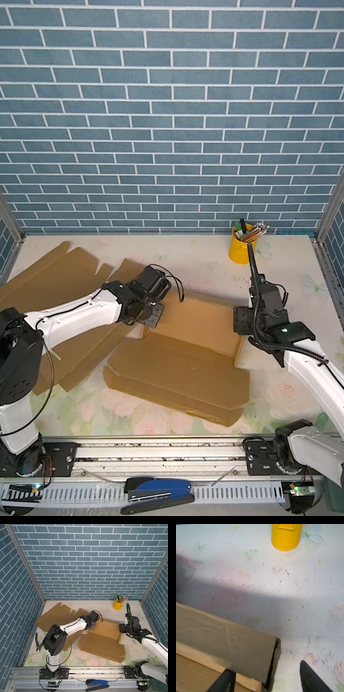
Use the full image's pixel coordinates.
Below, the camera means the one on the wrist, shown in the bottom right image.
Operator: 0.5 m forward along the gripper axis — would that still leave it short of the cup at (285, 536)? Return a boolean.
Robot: false
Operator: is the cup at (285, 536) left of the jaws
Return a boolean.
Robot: false
